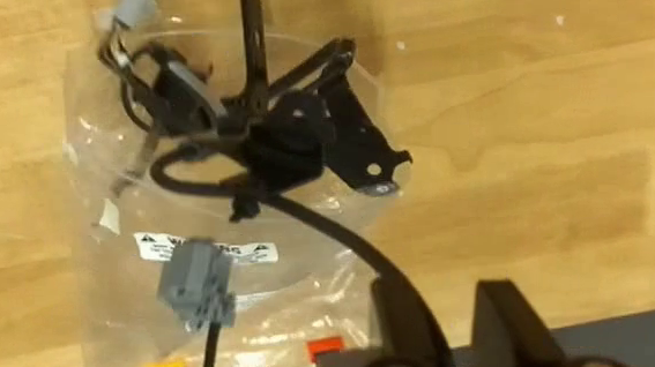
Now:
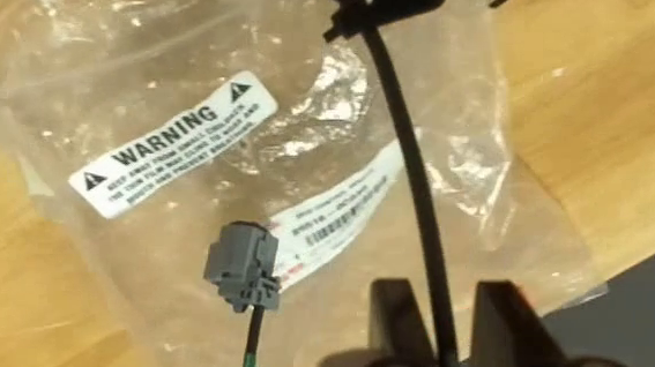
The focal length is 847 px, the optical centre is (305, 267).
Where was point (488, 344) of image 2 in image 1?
on the gripper
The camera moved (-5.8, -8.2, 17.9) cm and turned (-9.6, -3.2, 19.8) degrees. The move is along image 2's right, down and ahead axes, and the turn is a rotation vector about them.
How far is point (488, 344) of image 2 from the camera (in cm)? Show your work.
Match in image 1: it moves with the camera, so can't triangulate
Depth ≈ 15.9 cm
